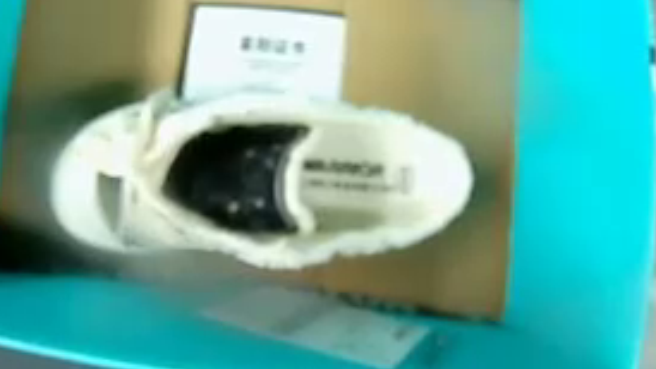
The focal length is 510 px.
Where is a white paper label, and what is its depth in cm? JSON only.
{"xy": [243, 46], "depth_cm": 34.0}
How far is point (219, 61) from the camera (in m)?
0.34
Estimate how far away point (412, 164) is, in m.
0.30
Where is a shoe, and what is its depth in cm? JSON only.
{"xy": [264, 178], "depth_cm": 26.0}
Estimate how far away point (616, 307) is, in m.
0.21
